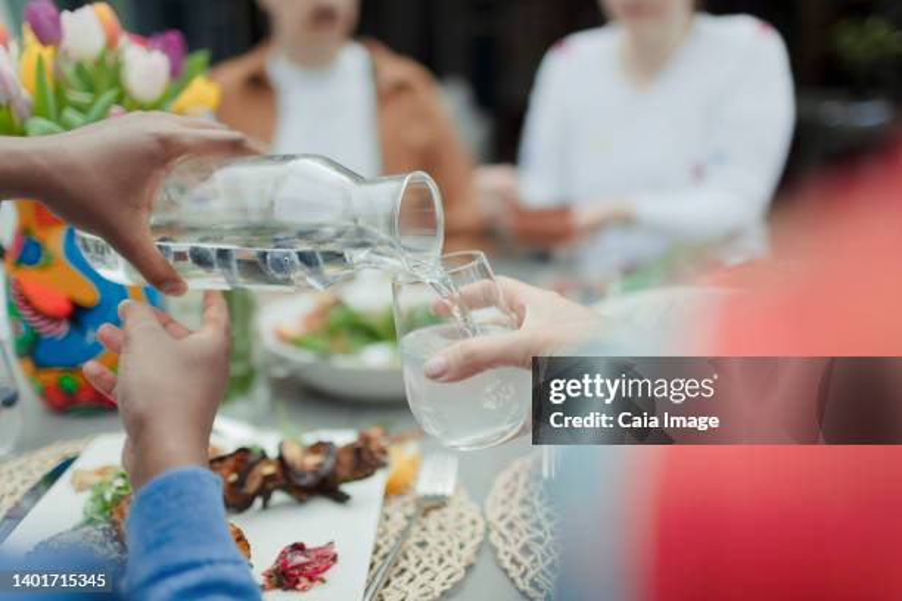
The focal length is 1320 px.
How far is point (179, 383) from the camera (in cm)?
82.0
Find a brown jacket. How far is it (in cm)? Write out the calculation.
Position in the image: (395, 121)
Opposite edges: (218, 65), (472, 165)
Size in pixels = √((472 − 218)² + (165 − 65)²) = 273 px
Real size ≈ 40.8 cm
Depth = focal length × real size ÷ size in pixels = 1320 × 40.8 ÷ 273 = 197.3 cm
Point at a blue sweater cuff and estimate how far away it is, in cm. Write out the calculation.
Position in the image: (179, 526)
Opposite edges: (130, 587), (220, 479)
Size in pixels = √((220 − 130)² + (587 − 479)²) = 141 px
Real size ≈ 8.3 cm
Depth = focal length × real size ÷ size in pixels = 1320 × 8.3 ÷ 141 = 77.7 cm
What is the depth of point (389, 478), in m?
1.032
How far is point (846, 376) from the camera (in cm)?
85.0
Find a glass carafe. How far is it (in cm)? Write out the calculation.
Position in the image: (283, 223)
Opposite edges: (77, 237), (442, 217)
Size in pixels = √((442 − 77)² + (237 − 217)²) = 366 px
Real size ≈ 25.8 cm
Depth = focal length × real size ÷ size in pixels = 1320 × 25.8 ÷ 366 = 93.0 cm
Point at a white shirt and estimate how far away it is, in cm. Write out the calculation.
Position in the image: (665, 139)
Opposite edges: (521, 159), (792, 118)
Size in pixels = √((792 − 521)² + (159 − 118)²) = 274 px
Real size ≈ 38.4 cm
Depth = focal length × real size ÷ size in pixels = 1320 × 38.4 ÷ 274 = 185.0 cm
